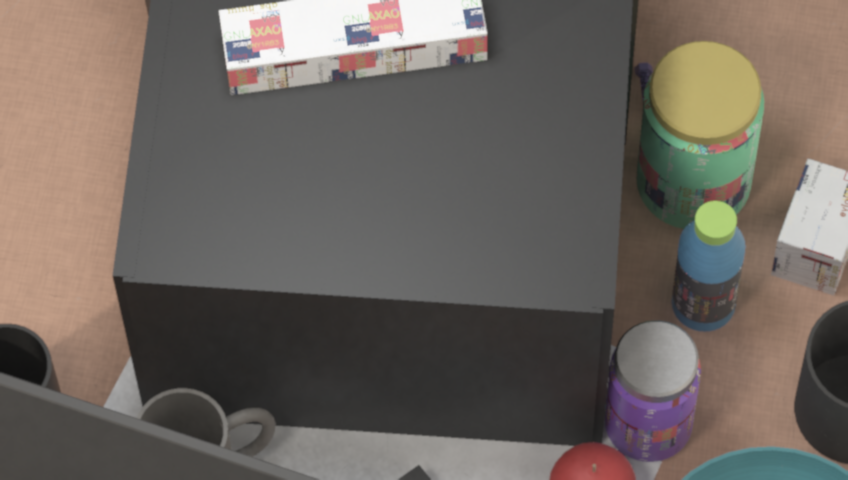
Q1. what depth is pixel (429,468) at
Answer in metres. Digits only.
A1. 2.36

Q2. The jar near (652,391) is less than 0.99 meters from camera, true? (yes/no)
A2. no

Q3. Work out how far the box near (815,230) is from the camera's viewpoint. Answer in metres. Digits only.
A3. 2.38

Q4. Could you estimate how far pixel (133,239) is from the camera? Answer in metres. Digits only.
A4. 2.19

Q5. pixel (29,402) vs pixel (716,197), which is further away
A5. pixel (716,197)

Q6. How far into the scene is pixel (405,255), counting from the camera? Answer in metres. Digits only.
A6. 2.18

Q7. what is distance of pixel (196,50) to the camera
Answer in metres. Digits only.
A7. 2.26

